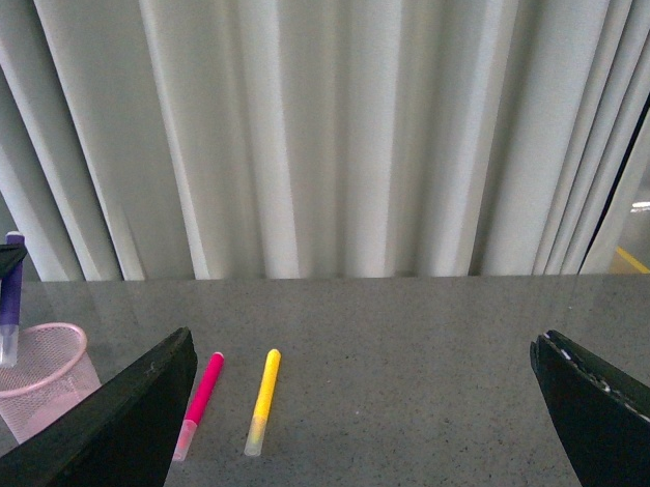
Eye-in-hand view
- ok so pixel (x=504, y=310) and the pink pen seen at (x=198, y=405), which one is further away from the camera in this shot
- Looks like pixel (x=504, y=310).
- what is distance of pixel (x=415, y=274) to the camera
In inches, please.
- Roughly 28.1 in.
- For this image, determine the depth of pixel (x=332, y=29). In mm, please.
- Approximately 535 mm.
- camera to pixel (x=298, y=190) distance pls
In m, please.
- Depth: 0.593 m.
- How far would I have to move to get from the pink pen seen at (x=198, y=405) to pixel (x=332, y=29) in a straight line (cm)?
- Around 48.1 cm, point to point.
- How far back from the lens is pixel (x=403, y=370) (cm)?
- Estimated at 47.8 cm.
